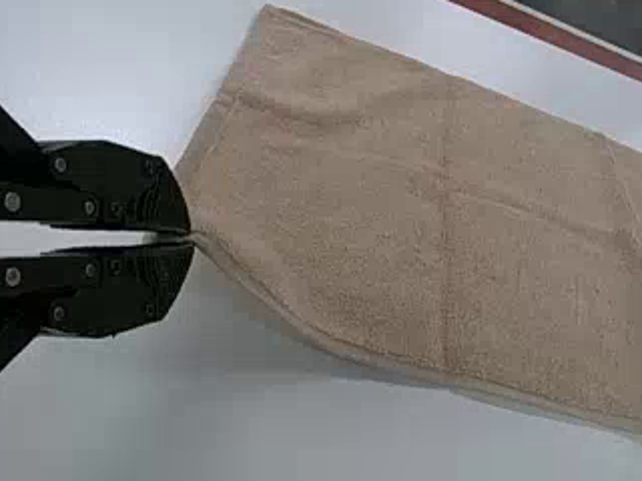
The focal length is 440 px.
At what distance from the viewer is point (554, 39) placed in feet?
8.709

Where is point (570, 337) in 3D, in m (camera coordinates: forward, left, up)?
(0.301, -0.178, -0.069)

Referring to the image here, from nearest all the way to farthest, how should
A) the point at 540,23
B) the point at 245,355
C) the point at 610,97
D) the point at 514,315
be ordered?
the point at 245,355, the point at 514,315, the point at 610,97, the point at 540,23

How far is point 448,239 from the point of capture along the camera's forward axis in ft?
1.056

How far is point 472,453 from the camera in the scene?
0.239 m

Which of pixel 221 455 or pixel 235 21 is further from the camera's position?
pixel 235 21

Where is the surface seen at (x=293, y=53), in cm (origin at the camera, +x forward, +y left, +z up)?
(39.1, 2.4, 16.9)

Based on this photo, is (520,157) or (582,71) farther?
(582,71)

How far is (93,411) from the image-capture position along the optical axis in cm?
20.1

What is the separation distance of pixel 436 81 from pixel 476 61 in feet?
0.291

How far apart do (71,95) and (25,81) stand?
0.094 feet

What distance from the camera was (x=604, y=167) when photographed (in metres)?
0.448

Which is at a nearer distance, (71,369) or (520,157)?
(71,369)

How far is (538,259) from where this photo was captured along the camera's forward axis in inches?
13.36

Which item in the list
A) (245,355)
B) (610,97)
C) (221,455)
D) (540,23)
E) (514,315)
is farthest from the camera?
(540,23)

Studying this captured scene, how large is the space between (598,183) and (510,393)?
0.911 feet

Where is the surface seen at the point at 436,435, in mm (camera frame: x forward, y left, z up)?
(240, -64, -109)

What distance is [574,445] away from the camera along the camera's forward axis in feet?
0.855

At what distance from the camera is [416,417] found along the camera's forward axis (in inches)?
9.52

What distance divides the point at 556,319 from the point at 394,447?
0.531 feet

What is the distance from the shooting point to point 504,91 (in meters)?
0.471

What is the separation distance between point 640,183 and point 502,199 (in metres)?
0.209

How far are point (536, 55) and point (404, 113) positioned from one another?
285 mm
